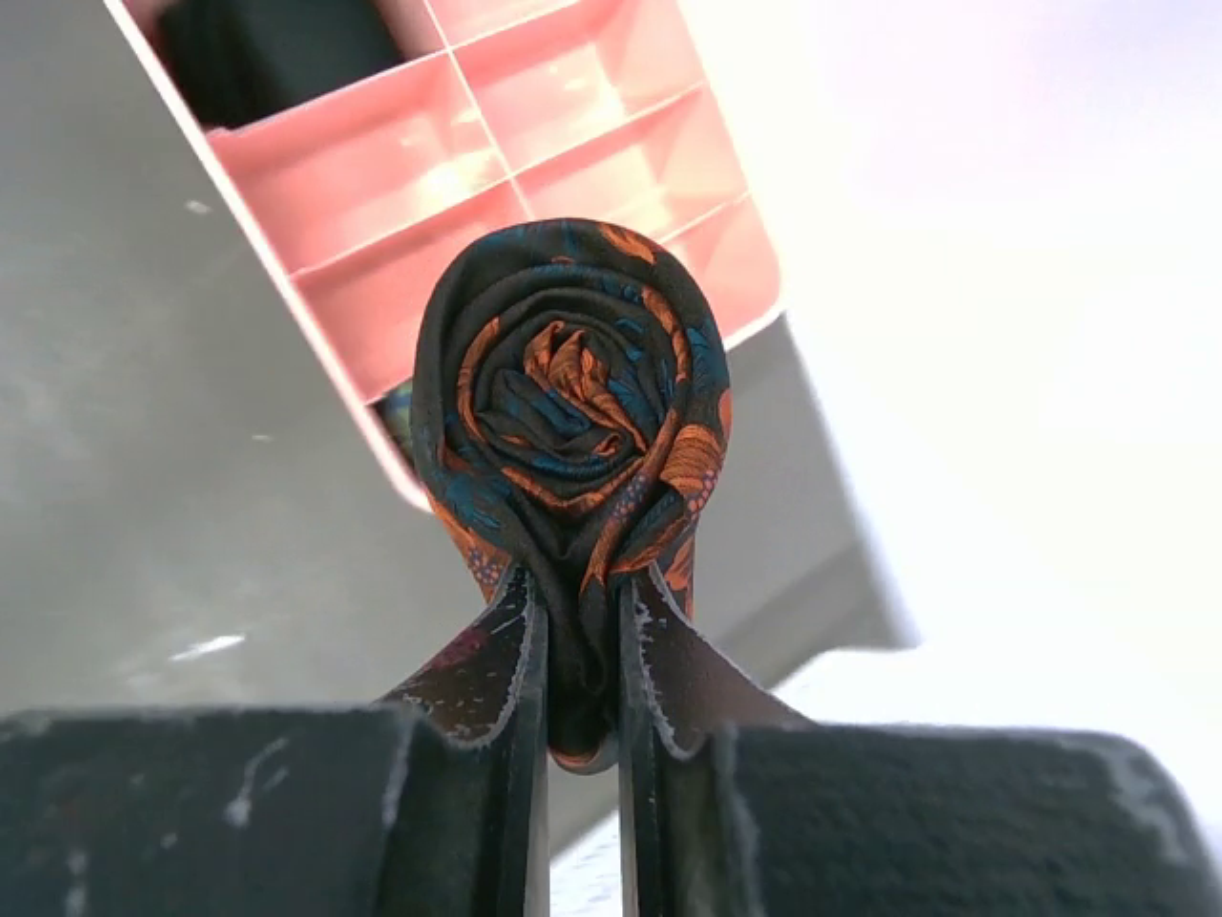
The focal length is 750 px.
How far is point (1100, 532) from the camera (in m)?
0.430
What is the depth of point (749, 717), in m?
0.074
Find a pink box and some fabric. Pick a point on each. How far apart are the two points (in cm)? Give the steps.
Pink box: pixel (541, 109), depth ≈ 42.1 cm
Fabric: pixel (569, 421), depth ≈ 13.8 cm
Difference across the image ≈ 19.5 cm
Depth difference = 42.1 - 13.8 = 28.3 cm
Total distance = sqrt(difference across the image^2 + depth difference^2) = sqrt(19.5^2 + 28.3^2) = 34.4 cm
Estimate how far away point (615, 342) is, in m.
0.142
